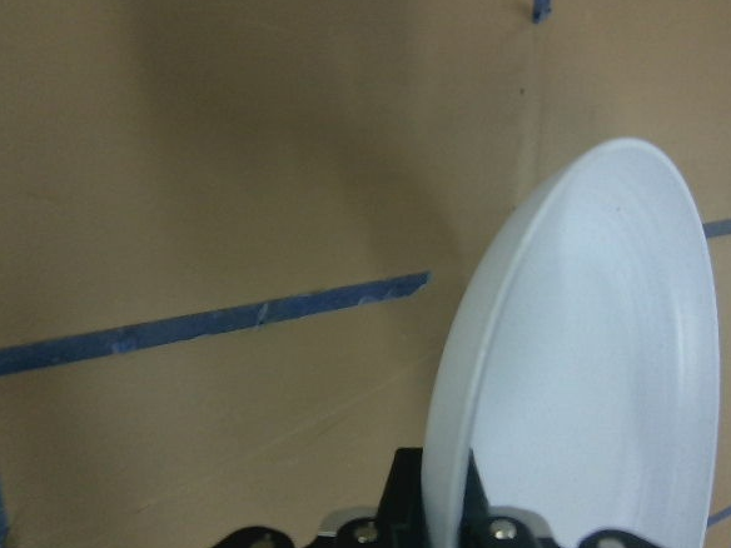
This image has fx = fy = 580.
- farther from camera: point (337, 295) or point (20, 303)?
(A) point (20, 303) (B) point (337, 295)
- (B)
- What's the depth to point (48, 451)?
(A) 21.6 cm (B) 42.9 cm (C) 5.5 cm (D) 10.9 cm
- (A)
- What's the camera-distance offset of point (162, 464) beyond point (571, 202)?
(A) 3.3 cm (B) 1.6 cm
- (A)
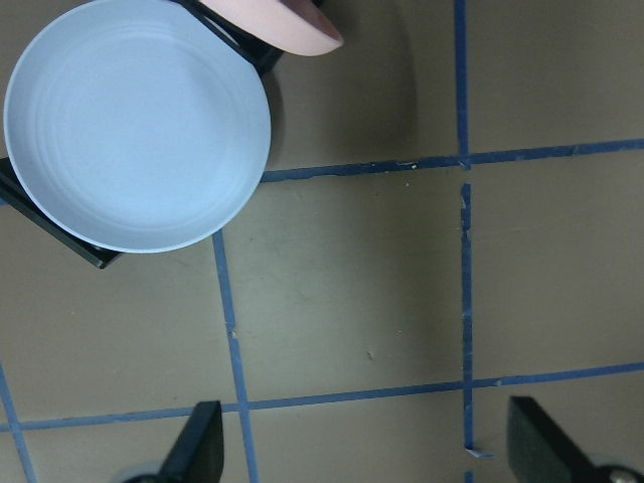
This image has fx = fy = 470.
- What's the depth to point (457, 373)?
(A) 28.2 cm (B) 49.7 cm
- (B)
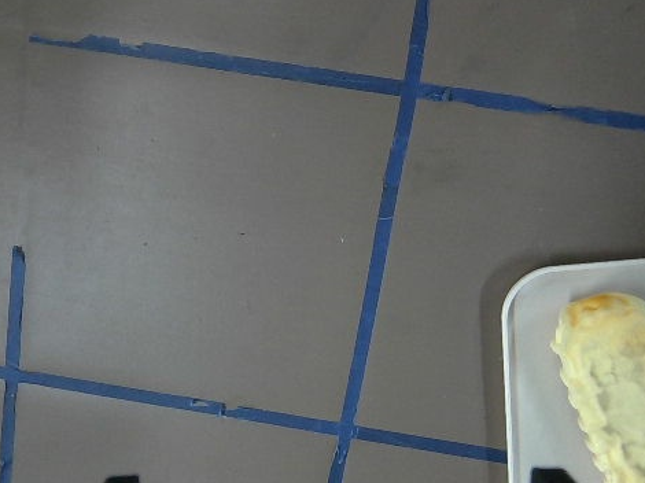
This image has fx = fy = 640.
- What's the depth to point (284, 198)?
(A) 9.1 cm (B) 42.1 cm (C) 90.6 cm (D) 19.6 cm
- (B)
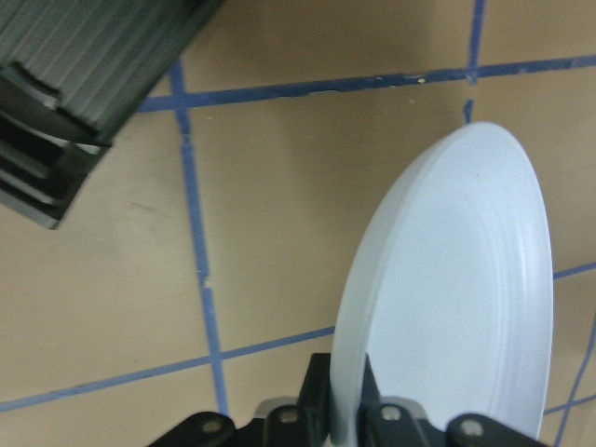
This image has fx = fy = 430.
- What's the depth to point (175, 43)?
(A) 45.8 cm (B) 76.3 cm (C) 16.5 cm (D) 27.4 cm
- (D)
